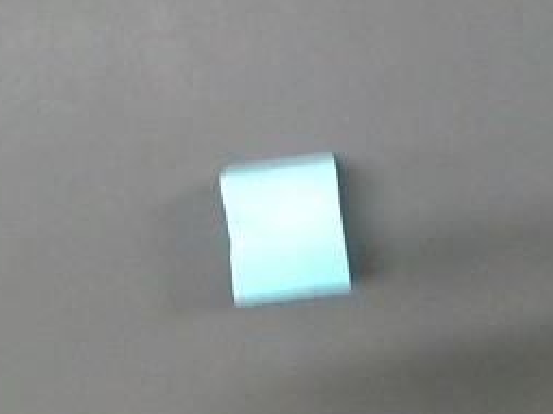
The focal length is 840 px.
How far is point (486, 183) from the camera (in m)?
0.458
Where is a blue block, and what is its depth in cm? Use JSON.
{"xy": [283, 202], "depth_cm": 40.4}
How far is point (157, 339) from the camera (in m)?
0.480
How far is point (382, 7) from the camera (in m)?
0.440
